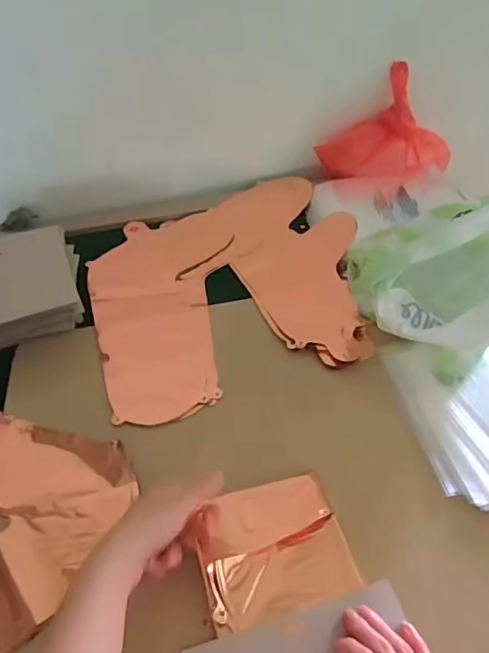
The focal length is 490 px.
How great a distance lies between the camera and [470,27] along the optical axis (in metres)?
0.790

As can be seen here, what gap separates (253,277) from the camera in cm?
74.9

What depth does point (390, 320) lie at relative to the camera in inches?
21.95

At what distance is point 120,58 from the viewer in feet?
2.642

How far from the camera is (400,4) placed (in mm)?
817

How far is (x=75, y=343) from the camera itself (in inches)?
26.74

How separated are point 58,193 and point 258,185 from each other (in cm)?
34.7

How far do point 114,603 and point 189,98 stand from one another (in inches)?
31.08

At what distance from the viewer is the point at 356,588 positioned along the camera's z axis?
1.464 ft

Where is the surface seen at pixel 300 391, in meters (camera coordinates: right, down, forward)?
(0.068, 0.079, 0.597)

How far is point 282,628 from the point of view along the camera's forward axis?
0.427 m

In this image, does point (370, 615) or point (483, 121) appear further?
point (483, 121)

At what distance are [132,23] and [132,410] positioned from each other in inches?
24.80

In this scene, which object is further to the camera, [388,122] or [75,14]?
[388,122]

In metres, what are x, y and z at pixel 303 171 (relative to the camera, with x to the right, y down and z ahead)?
(0.111, -0.292, 0.928)

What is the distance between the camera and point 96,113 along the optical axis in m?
0.810

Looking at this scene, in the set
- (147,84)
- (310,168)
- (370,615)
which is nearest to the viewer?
(370,615)

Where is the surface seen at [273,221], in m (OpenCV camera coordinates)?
(0.049, -0.178, 0.836)

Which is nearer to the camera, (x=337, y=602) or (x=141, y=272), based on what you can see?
(x=337, y=602)

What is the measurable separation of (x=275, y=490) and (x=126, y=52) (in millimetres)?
726

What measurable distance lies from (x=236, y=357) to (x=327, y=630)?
31.7cm

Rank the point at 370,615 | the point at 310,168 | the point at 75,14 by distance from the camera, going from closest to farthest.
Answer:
the point at 370,615, the point at 75,14, the point at 310,168

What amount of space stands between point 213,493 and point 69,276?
0.395 metres
